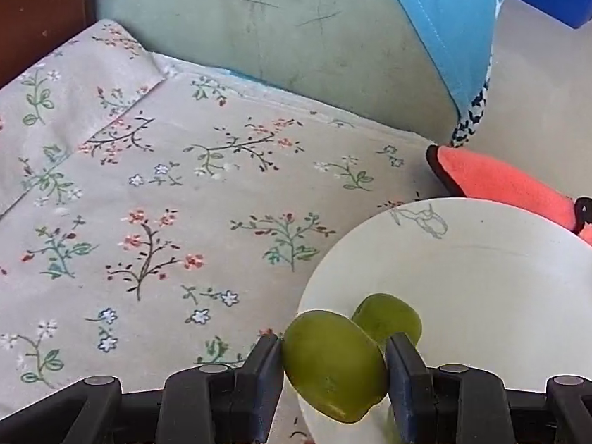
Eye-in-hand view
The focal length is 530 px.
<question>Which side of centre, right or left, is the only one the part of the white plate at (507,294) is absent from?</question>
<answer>left</answer>
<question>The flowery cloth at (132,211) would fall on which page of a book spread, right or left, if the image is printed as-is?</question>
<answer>left</answer>
